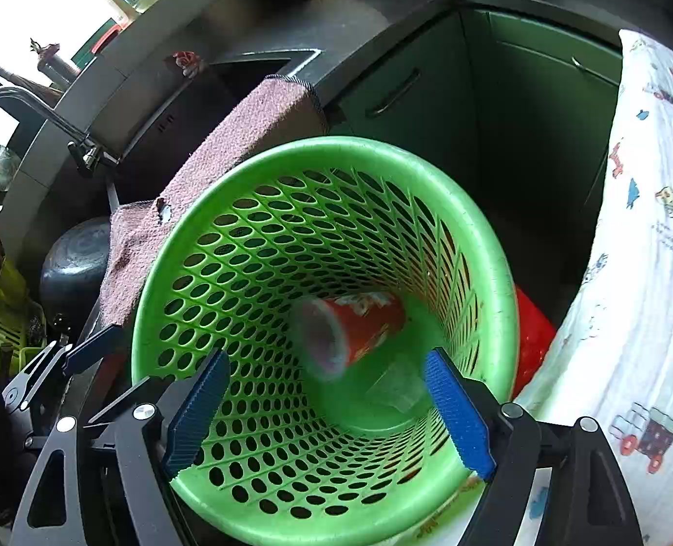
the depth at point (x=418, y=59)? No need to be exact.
0.37 metres.
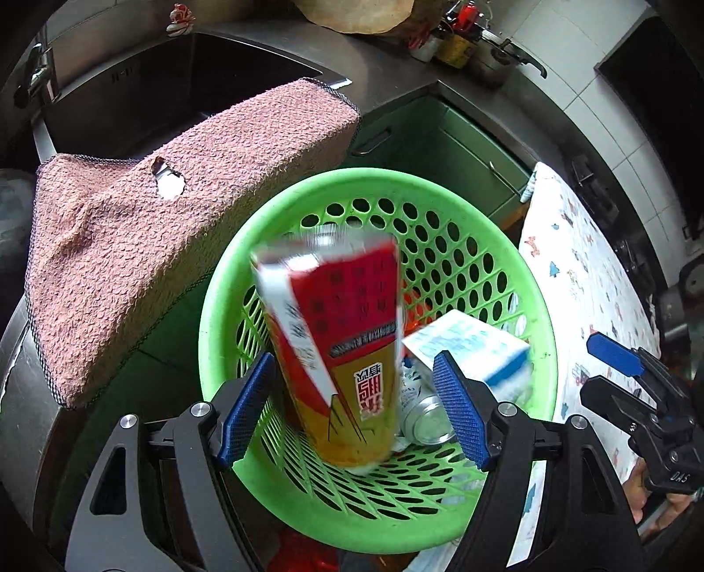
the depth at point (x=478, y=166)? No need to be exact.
0.57 metres.
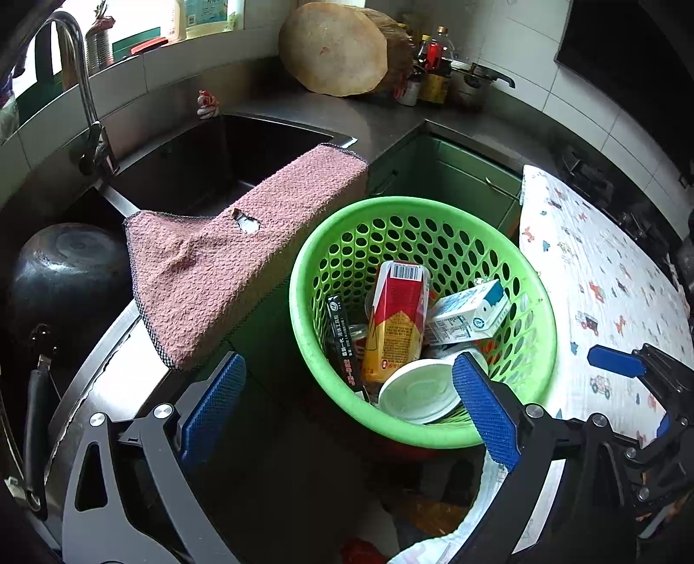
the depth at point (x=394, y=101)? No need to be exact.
0.67 metres.
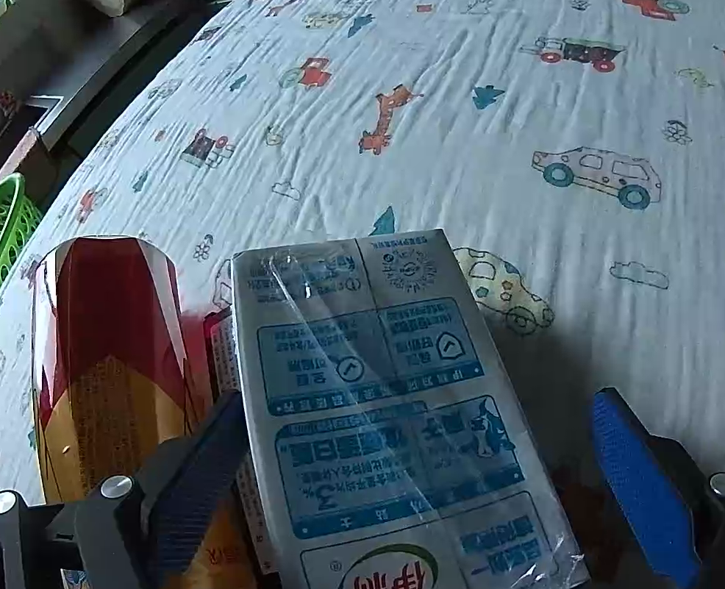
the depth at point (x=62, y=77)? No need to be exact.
0.71 metres.
